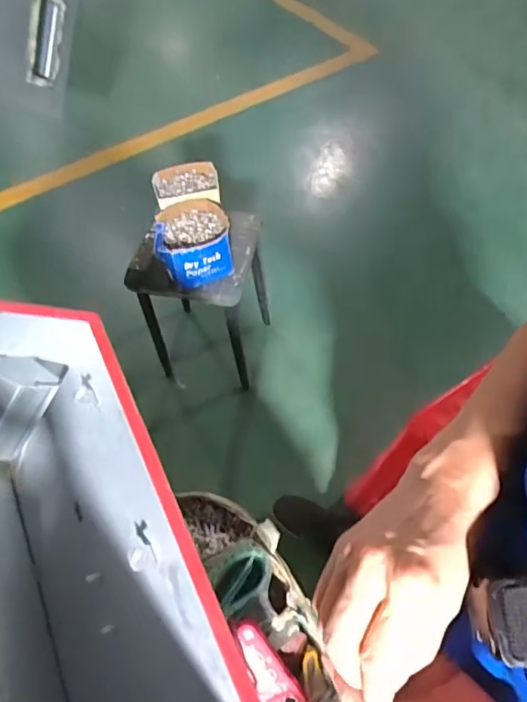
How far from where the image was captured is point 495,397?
32.7 centimetres

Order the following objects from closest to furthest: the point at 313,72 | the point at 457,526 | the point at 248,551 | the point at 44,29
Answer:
the point at 457,526 < the point at 248,551 < the point at 44,29 < the point at 313,72

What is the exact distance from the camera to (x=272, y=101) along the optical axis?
2.145m

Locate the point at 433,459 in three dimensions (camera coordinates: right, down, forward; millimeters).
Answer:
(106, 68, 314)

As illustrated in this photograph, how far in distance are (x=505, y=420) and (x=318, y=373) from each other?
3.770ft

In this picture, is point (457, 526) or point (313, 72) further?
point (313, 72)

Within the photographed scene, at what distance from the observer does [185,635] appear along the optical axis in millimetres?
438

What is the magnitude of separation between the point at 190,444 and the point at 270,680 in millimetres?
813

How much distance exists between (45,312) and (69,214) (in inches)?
67.69

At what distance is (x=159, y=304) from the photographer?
4.831ft

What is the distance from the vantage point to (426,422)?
874mm

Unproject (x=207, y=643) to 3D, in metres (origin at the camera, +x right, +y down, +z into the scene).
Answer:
(-0.047, 0.247, 0.424)

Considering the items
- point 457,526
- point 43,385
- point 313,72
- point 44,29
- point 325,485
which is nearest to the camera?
point 457,526

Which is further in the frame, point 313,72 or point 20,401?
point 313,72

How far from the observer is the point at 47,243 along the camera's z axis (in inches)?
78.49

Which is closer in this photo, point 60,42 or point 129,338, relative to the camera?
point 60,42

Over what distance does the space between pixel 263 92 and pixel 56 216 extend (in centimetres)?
105.9

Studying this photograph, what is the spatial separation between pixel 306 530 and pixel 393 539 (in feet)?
3.192

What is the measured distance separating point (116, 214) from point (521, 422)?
83.76 inches

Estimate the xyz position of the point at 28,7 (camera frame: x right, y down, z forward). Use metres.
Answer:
(-0.494, -0.721, 1.057)

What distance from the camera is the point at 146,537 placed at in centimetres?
48.9

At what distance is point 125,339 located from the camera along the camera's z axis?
1.564 meters

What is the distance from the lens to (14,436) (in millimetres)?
620
